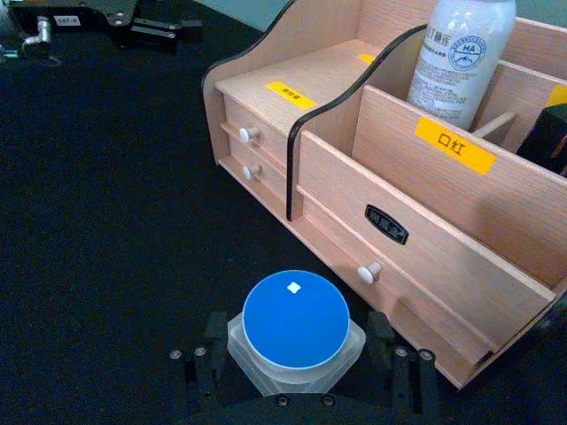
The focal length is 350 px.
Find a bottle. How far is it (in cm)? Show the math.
Position in the image: (469, 31)
Edge pixels: (425, 36), (496, 67)
Size in pixels = sqrt((496 - 425)^2 + (67 - 36)^2) = 77 px
Physical size: about 4.4 cm
Distance = focal length * physical size / size in pixels = 350 * 4.4 / 77 = 20.0 cm
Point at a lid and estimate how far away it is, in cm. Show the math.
Position in the image: (296, 319)
Edge pixels: (243, 320), (349, 320)
Size in pixels = 349 - 243 = 106 px
Physical size: about 5.2 cm
Distance = focal length * physical size / size in pixels = 350 * 5.2 / 106 = 17.2 cm
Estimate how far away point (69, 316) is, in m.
0.232
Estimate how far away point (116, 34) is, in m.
0.293
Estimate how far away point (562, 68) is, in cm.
23.9
